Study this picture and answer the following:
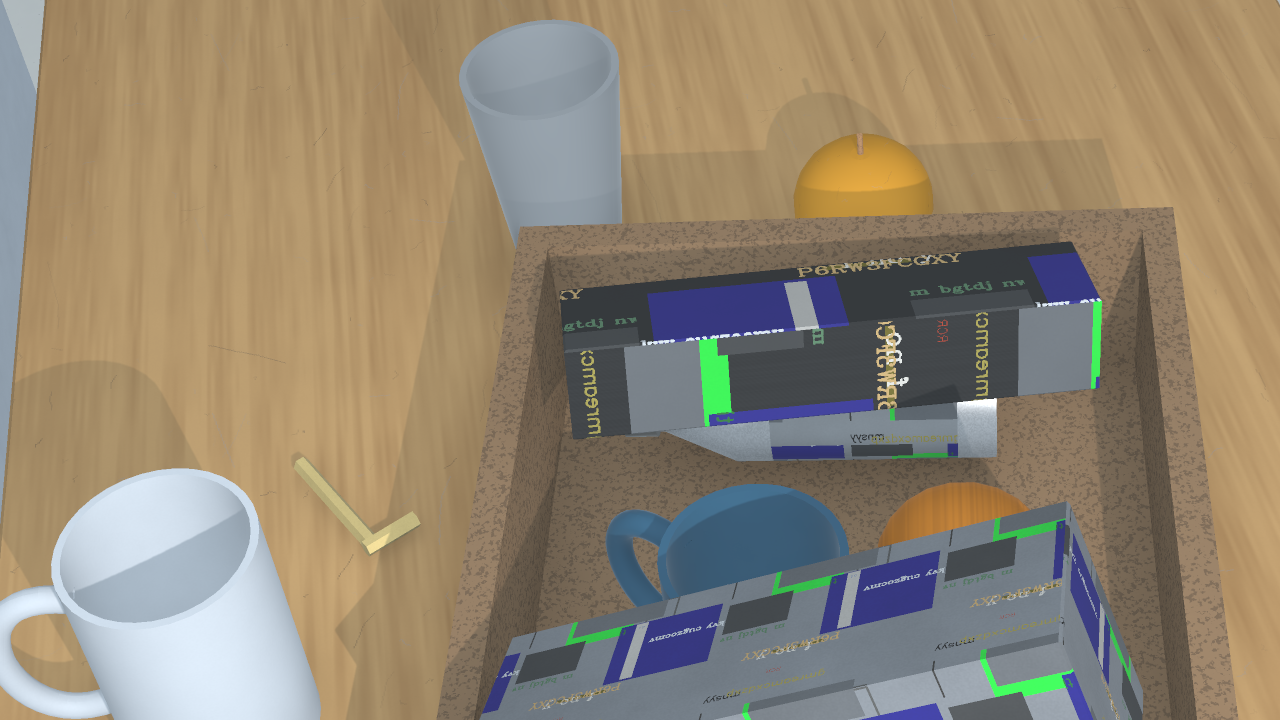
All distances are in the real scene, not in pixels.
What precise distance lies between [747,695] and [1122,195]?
0.428m

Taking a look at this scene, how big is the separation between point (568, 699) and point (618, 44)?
500mm

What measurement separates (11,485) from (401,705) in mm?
218

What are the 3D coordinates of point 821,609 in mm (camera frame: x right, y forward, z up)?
(55, 698, -76)

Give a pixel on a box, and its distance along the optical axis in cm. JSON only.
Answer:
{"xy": [830, 339], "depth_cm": 83.5}

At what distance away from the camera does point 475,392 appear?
3.207 feet

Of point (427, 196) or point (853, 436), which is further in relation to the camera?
point (427, 196)

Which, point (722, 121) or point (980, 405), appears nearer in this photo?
point (980, 405)

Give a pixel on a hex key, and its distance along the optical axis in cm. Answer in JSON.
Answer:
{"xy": [351, 516], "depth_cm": 92.7}

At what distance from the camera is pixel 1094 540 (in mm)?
880

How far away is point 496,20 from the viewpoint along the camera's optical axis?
1163mm

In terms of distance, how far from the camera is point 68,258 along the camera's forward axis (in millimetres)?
1069

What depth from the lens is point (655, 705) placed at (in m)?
0.688

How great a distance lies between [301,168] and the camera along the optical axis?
1.097 meters

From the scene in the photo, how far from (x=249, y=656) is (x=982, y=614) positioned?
10.83 inches

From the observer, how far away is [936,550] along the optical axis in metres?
0.700

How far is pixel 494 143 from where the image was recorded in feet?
3.156

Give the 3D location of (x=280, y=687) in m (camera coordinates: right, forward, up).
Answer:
(-0.129, 0.824, -0.117)

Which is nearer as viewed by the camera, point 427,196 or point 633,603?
point 633,603
